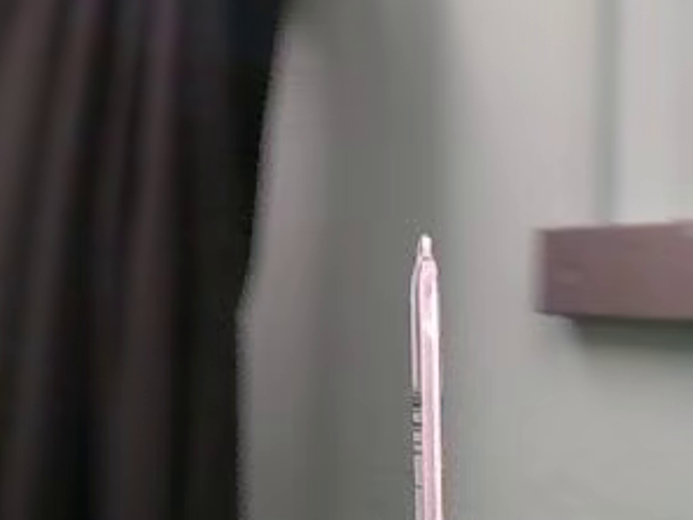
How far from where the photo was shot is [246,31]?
1.265 meters

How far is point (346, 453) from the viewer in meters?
1.305

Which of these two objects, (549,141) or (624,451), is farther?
(549,141)

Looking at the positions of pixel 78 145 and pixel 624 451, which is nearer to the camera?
pixel 624 451

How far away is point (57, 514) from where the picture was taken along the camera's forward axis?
1.158 m

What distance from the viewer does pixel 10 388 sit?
123.8 cm

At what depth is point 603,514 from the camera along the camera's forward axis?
881 mm

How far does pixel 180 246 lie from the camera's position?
1.062 metres

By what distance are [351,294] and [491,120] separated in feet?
1.204

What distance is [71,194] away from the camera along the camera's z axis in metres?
1.188

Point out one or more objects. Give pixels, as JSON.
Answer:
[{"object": "thermometer", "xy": [423, 397]}]

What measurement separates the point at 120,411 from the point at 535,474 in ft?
1.520

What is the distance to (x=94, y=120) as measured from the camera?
120.2 cm

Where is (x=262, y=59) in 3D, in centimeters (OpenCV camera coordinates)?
(-11.5, -27.7, 128.0)

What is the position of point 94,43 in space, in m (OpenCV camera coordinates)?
(-0.326, -0.281, 1.204)

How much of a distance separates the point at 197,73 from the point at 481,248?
390mm

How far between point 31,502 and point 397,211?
59.3cm

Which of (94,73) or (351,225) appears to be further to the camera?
(351,225)
